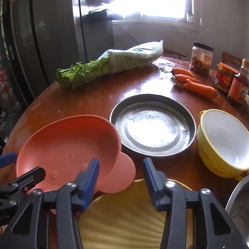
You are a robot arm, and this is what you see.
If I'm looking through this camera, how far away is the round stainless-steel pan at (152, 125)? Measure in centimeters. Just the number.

20.5

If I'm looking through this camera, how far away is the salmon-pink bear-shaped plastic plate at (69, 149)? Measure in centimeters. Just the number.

16.6

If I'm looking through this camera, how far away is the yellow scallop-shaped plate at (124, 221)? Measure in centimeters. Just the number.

9.7

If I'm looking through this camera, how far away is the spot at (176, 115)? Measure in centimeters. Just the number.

21.5

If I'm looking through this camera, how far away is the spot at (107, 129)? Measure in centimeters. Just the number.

16.1

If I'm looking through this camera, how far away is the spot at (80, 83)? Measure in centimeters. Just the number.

30.0

